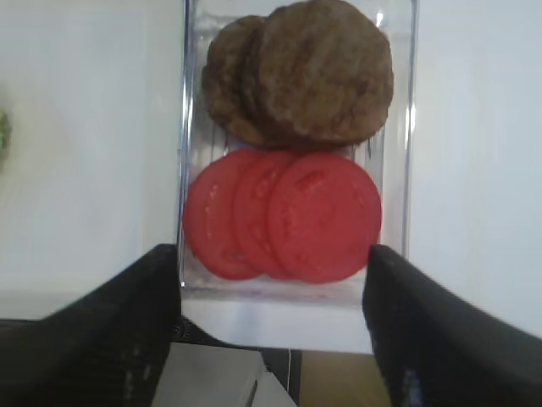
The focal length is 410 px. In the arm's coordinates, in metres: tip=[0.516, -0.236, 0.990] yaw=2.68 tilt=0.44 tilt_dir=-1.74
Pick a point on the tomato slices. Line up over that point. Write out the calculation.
Tomato slices: pixel (283, 215)
Going straight down, the gripper lands at: (300, 241)
Offset right in the picture ≈ -0.010 m
Offset up in the picture ≈ 0.016 m
Picture right, in the arm's axes = (cos(yaw), sin(yaw)) = (cos(2.68), sin(2.68)) = (-0.895, 0.445)
Picture up, in the arm's axes = (-sin(yaw), cos(yaw)) = (-0.445, -0.895)
Move = offset right × picture right + offset up × picture up = -0.010 × (-0.895, 0.445) + 0.016 × (-0.445, -0.895) = (0.002, -0.019) m
Target = tip + move = (0.516, -0.236) + (0.002, -0.019) = (0.518, -0.255) m
Length of the move = √(0.002² + (-0.019)²) = 0.019 m
Lined up before the move (within 0.02 m)? 0.019 < 0.02, so yes
